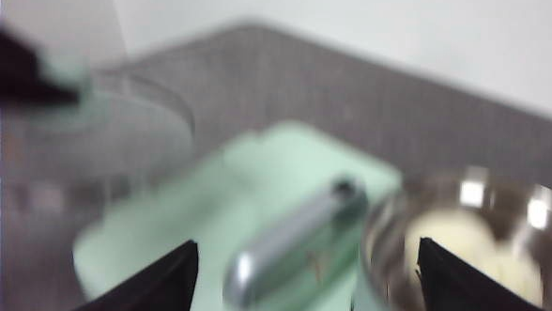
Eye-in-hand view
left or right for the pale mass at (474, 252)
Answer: Right
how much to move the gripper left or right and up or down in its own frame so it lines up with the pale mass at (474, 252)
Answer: 4.1 inches right / 3.3 inches down
